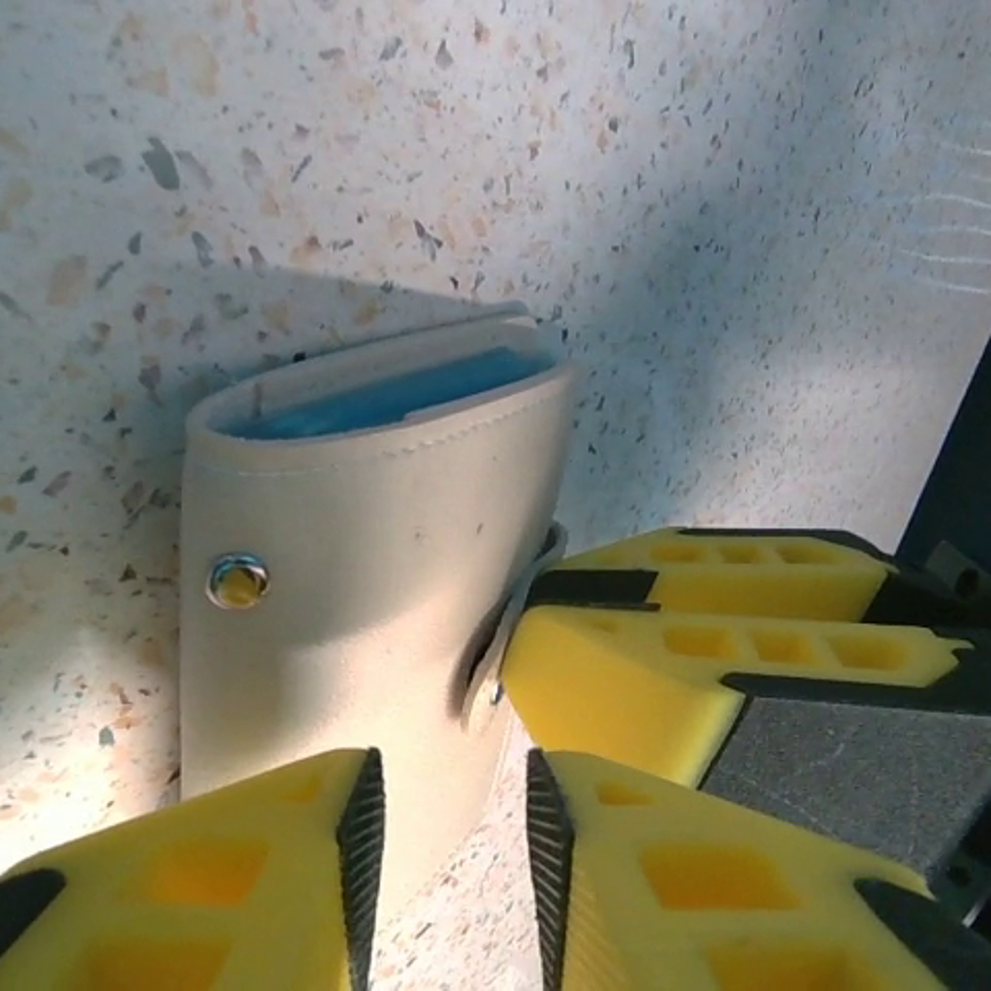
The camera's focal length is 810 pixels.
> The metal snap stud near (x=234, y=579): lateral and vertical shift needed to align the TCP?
2.5 centimetres left, then 2.4 centimetres up
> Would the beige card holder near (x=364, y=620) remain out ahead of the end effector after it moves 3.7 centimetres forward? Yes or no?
no
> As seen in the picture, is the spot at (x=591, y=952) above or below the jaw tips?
below
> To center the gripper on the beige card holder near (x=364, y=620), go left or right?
left
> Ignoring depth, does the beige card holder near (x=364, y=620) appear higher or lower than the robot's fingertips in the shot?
higher
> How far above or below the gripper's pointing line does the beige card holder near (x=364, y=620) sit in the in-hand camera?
1.3 centimetres up
